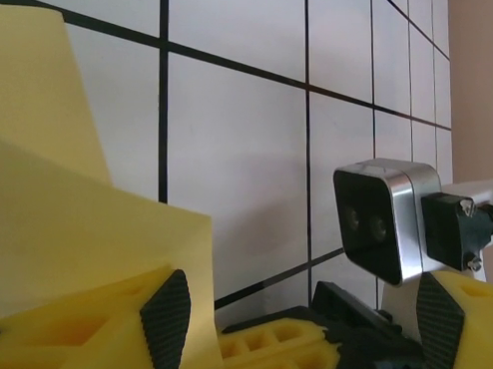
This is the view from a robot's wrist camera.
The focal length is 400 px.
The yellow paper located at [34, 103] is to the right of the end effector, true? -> No
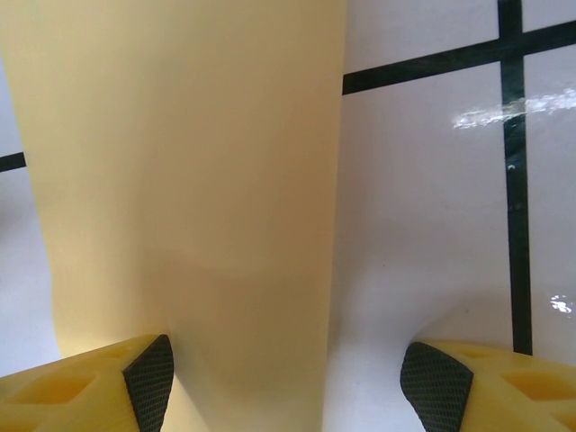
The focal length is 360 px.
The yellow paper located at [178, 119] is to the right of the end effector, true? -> No
